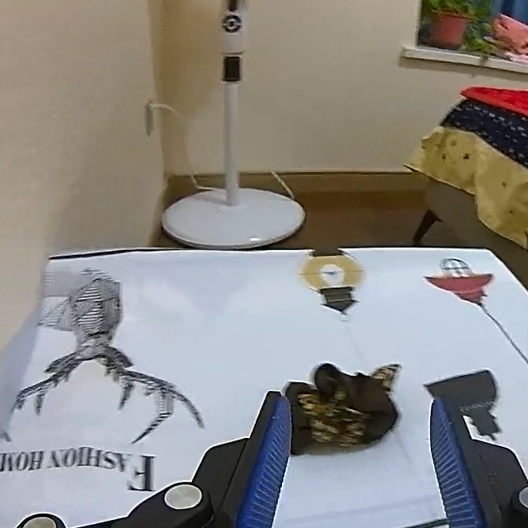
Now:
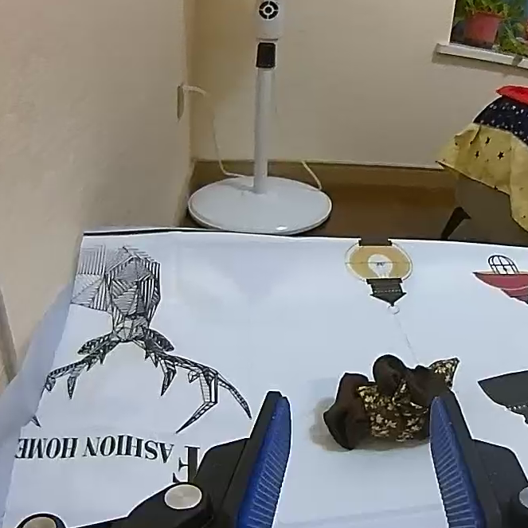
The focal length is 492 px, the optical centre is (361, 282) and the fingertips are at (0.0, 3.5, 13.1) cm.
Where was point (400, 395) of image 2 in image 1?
[338, 402]
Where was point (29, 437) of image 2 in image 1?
[1, 452]
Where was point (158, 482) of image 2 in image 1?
[119, 490]
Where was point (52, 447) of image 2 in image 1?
[21, 461]
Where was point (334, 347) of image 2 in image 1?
[284, 357]
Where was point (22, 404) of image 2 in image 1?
out of view
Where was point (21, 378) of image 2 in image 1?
out of view
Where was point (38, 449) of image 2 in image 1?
[9, 463]
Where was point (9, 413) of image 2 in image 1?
out of view
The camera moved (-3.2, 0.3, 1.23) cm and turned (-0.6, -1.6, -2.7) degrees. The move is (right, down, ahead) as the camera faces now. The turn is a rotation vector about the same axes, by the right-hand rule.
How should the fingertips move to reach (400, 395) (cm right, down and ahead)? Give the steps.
Same point in image 1: (338, 402)
Lens distortion: small
With the camera's turn undone = (338, 402) rotated by (0.6, 1.6, 2.7) degrees = (346, 396)
Disparity in x = 346 − 400 = -54 px
Pixels from centre = 346 − 361 = -15 px
Depth = (focal length × move right − pixels from centre × move ahead) / disparity = (492 × (-3.2) − (-15) × 1.23) / (-54) = (-1574.4 − (-18.45)) / (-54) = -1555.95 / (-54) = 28.8 cm
Right of the camera = (x − centre x) × depth / focal length = (400 − 361) × 28.8 / 492 = 2.3 cm
Down from the camera = (y − centre y) × depth / focal length = (395 − 282) × 28.8 / 492 = 6.6 cm
Offset = (right, down, depth) − fingertips = (2.3, 6.6, 28.8) − (0.0, 3.5, 13.1) = (2.3, 3.1, 15.7) cm
Between the fingers? no
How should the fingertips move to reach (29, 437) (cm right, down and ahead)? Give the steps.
Same point in image 1: (1, 452)
Lens distortion: too large to triangulate
Estimated depth ≈ 24.9 cm
Right of the camera ≈ -21.1 cm
Down from the camera ≈ 9.9 cm
Offset = (right, down, depth) − fingertips = (-21.1, 9.9, 24.9) − (0.0, 3.5, 13.1) = (-21.1, 6.4, 11.8) cm
Between the fingers? no
